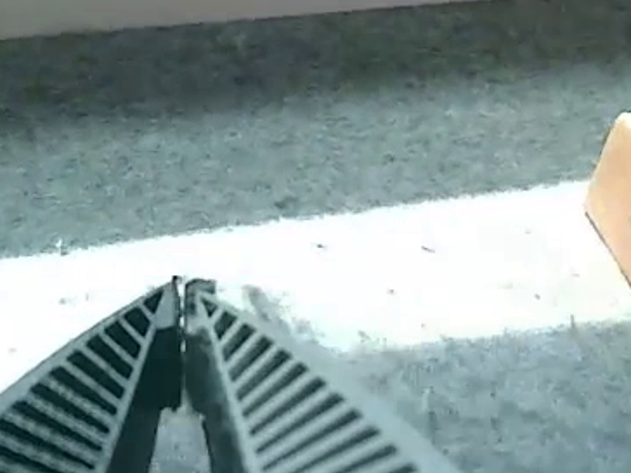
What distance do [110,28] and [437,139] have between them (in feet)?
0.670

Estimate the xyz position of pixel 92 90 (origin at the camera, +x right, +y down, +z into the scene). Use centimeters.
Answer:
(-11.6, -7.6, 39.6)

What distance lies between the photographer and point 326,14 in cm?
48.2

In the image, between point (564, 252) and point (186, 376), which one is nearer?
point (186, 376)

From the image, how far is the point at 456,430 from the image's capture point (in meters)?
0.264

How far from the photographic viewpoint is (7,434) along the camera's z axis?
9.4cm

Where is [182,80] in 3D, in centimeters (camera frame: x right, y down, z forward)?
(-7.1, -8.4, 41.2)

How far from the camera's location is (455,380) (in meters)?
0.279

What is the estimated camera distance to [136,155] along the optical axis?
359 mm

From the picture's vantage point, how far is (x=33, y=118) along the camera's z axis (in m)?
0.374

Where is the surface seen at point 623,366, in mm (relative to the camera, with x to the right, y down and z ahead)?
(106, 45, 292)

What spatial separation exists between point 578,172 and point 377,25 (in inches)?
6.41

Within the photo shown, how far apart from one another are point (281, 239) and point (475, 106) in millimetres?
149

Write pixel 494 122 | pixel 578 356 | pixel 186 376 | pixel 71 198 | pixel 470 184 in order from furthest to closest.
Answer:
1. pixel 494 122
2. pixel 470 184
3. pixel 71 198
4. pixel 578 356
5. pixel 186 376

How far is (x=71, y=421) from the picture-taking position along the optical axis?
3.80 inches

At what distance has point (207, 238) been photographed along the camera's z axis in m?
0.321

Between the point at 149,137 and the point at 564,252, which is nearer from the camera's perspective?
the point at 564,252

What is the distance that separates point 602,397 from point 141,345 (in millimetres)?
208

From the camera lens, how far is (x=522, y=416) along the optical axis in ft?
0.890

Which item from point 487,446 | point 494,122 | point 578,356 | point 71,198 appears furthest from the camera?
point 494,122

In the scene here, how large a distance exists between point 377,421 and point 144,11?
15.76 inches

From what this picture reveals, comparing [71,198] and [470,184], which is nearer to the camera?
[71,198]

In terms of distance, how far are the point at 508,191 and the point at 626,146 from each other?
58 mm
